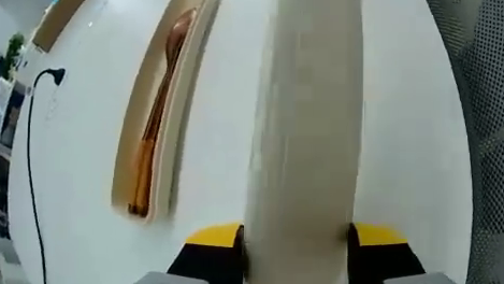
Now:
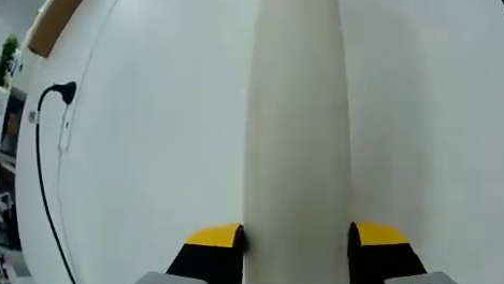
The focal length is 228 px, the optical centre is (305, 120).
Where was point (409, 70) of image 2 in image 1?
[259, 34]
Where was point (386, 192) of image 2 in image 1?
[212, 129]
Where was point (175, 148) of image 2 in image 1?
[109, 104]
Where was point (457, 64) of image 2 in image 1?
hidden
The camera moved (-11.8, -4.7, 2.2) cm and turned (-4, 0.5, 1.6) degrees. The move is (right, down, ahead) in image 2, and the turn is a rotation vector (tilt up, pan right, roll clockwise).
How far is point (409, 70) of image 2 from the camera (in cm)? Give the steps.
Same point in image 1: (259, 34)
Lens distortion: too large to triangulate
Estimated depth ~ 15.0 cm
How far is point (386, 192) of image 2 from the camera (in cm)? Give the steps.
Same point in image 1: (212, 129)
Lens distortion: too large to triangulate
Estimated depth ~ 13.1 cm
